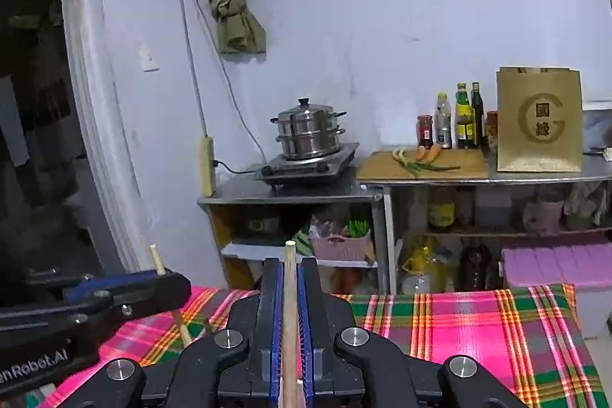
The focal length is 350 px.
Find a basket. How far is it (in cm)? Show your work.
Pixel: (333, 247)
Endpoints: (313, 250), (372, 246)
Size in the image = √((372 - 313)² + (250 - 246)²) = 59 px
Physical size ≈ 21.9 cm
Distance from the camera = focal length · physical size / size in the image = 350 · 21.9 / 59 = 129.9 cm
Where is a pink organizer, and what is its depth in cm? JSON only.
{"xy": [557, 260], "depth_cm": 100.5}
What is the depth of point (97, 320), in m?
0.109
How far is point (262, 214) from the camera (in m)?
1.468
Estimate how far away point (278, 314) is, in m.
0.091
